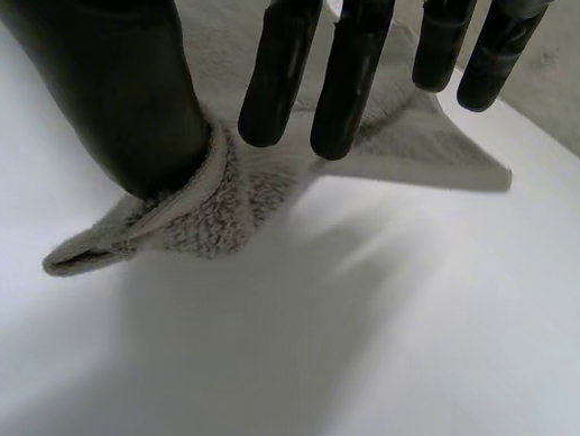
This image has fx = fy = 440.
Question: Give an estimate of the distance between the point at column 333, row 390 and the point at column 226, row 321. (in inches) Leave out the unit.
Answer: 2.7

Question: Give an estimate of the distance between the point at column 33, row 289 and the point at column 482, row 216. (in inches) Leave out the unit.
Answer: 13.5

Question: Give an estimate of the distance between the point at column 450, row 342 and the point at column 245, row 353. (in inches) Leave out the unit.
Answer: 5.5

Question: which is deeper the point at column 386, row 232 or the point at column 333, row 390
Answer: point at column 386, row 232

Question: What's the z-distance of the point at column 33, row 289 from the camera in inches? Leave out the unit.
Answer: 8.7

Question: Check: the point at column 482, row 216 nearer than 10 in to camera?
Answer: no

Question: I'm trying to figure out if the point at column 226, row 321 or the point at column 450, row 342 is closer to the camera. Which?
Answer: point at column 226, row 321

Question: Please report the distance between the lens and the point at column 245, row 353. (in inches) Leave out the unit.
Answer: 9.4

